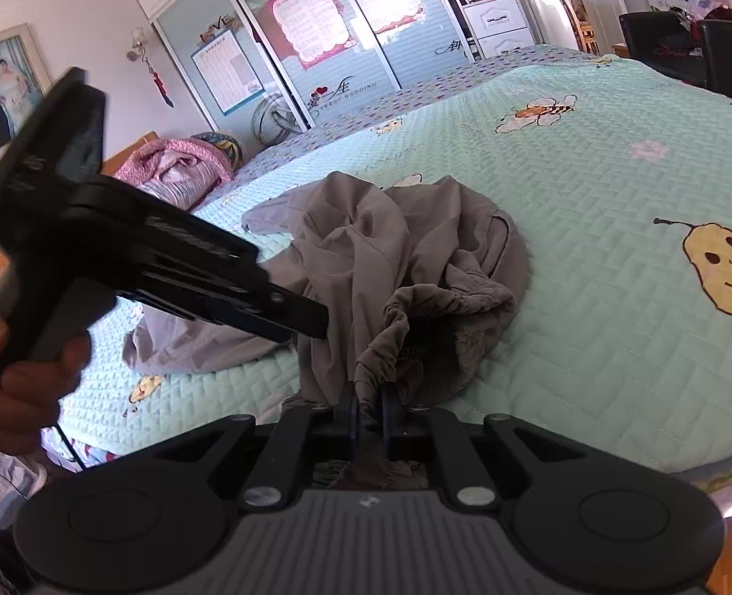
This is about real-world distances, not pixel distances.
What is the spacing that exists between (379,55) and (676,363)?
2571 mm

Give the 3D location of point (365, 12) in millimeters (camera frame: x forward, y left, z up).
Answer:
(1886, 14, 1905)

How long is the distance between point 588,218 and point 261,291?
9.91 inches

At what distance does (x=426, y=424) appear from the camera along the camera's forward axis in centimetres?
8.8

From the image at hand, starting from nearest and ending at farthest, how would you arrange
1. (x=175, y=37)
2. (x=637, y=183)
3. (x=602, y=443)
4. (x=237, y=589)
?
(x=237, y=589) < (x=602, y=443) < (x=637, y=183) < (x=175, y=37)

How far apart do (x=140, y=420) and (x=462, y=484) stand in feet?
1.247

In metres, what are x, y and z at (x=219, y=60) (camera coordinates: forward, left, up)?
(2.184, 1.126, 1.812)

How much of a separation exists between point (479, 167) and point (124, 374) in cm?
56.3

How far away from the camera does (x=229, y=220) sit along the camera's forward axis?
842mm

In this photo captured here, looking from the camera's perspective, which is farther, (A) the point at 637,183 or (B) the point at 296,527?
(A) the point at 637,183

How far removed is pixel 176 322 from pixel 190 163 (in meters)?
1.369

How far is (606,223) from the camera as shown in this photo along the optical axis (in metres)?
0.233

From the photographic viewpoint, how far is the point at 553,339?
18.7 cm

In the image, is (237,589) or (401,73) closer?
(237,589)

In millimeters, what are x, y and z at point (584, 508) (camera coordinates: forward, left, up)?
(47, -38, -37)

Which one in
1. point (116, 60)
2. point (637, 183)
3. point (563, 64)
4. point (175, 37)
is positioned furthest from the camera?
point (175, 37)

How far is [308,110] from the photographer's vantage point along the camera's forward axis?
2407mm

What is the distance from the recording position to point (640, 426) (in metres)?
0.123

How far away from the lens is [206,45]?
2094 millimetres

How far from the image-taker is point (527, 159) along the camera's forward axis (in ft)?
1.227

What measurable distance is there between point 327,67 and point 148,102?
1286 mm

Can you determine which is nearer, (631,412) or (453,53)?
(631,412)

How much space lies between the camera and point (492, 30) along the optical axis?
1.794 meters
